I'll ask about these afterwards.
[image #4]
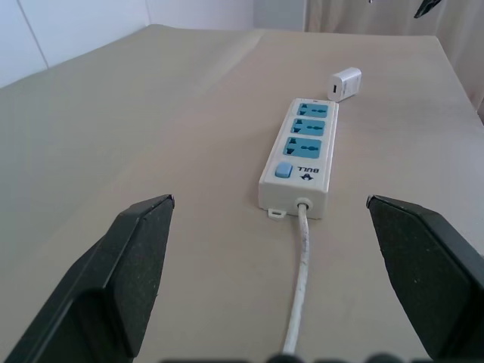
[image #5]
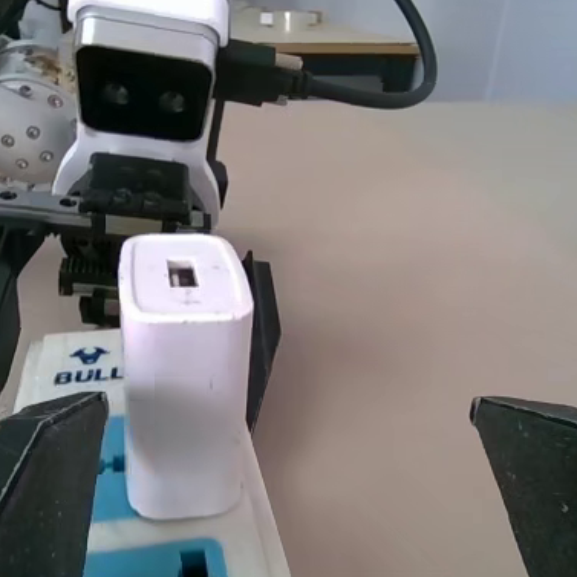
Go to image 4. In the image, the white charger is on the right.
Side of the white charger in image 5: left.
